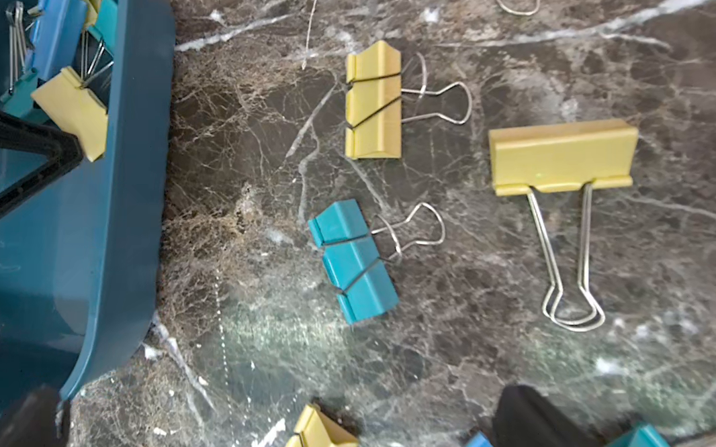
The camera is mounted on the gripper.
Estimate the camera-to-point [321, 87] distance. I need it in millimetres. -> Roughly 240 mm
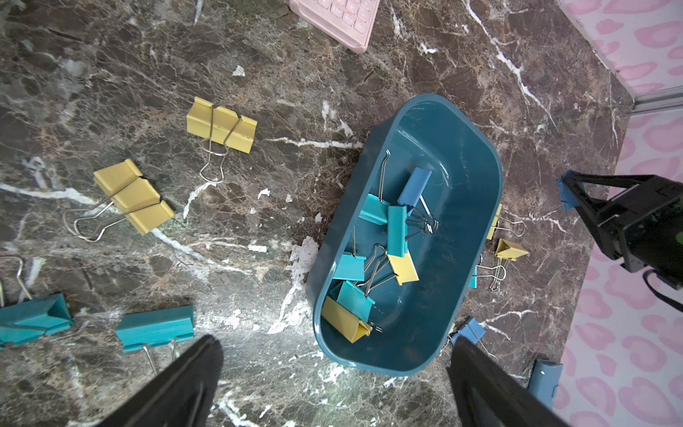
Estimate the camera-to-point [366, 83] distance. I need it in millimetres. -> Roughly 258 mm
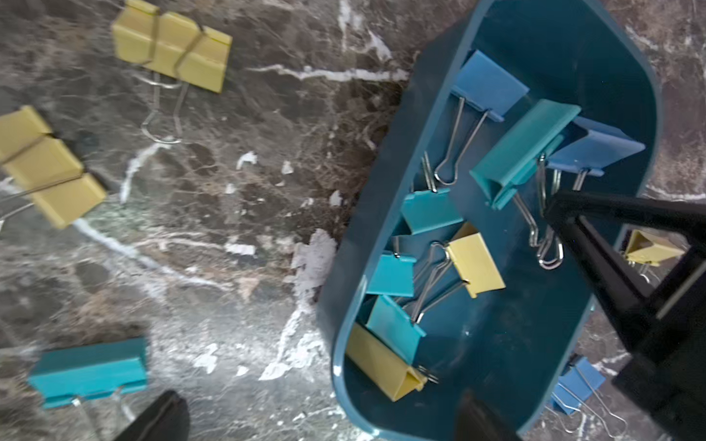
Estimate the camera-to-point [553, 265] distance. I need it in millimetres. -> Roughly 224 mm
